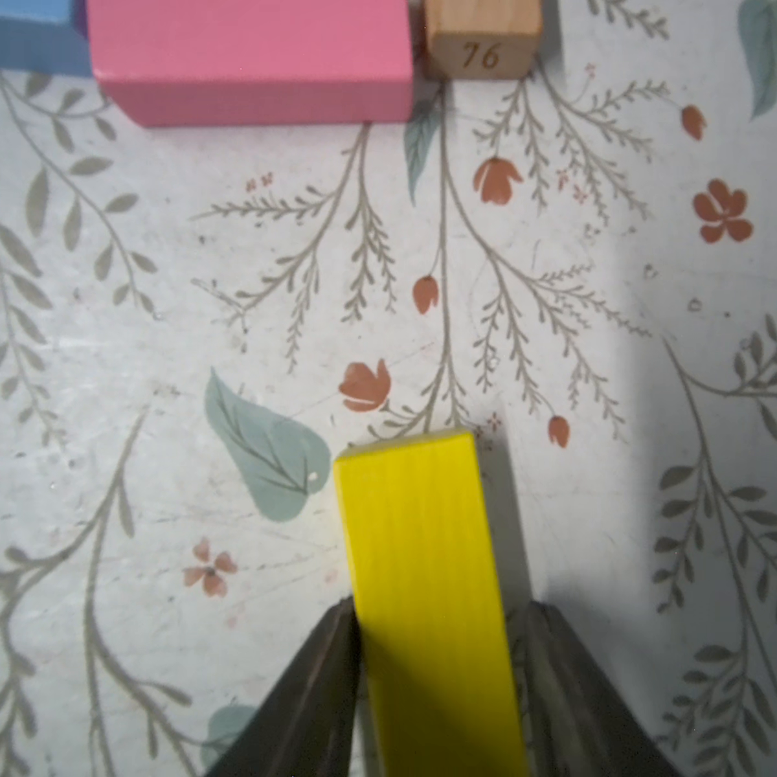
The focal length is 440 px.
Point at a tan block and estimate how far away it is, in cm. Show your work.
Pixel: (481, 33)
Edge pixels: (427, 39), (539, 39)
Size in the image = 539 − 427 = 112 px
Real size ≈ 2.5 cm
Distance from the camera = focal length × real size / size in the image = 440 × 2.5 / 112 = 9.8 cm
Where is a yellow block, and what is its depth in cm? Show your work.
Pixel: (408, 487)
Edge pixels: (360, 624), (500, 602)
Size in the image = √((500 − 360)² + (624 − 602)²) = 142 px
Real size ≈ 2.8 cm
Distance from the camera = focal length × real size / size in the image = 440 × 2.8 / 142 = 8.7 cm
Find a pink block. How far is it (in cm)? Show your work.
Pixel: (201, 63)
Edge pixels: (92, 63), (412, 63)
Size in the image = 412 − 92 = 320 px
Real size ≈ 6.0 cm
Distance from the camera = focal length × real size / size in the image = 440 × 6.0 / 320 = 8.2 cm
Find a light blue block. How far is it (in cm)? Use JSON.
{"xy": [6, 33], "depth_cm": 8.4}
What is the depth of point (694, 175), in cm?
11.3
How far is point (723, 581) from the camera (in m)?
0.110
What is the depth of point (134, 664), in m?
0.092
